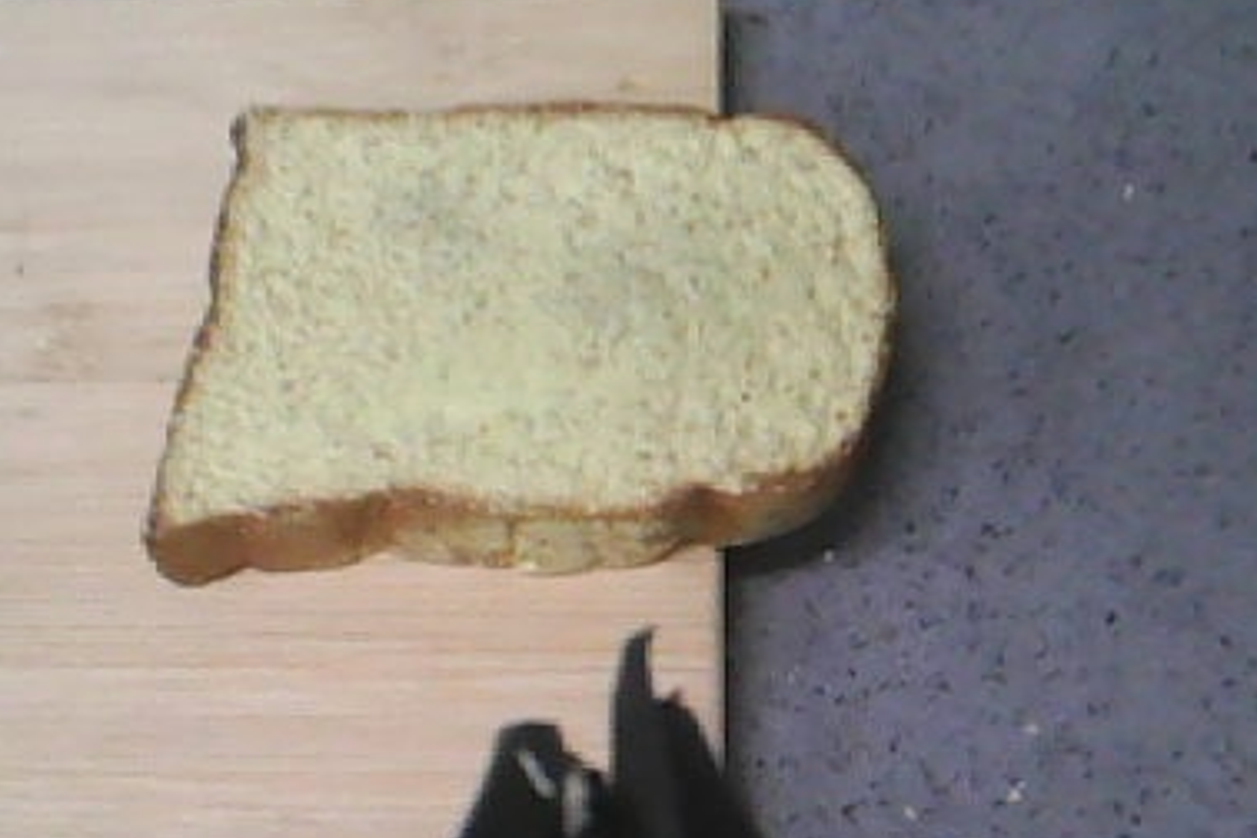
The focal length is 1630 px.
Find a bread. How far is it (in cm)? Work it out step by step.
Pixel: (557, 334)
Opposite edges: (195, 346), (887, 338)
Span in the image = √((887 - 195)² + (346 - 338)²) = 692 px
Real span ≈ 13.8 cm
Depth = focal length × real span / span in the image = 1630 × 13.8 / 692 = 32.5 cm
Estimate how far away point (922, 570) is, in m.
0.323
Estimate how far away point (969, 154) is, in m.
0.388
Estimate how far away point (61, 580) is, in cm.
32.1
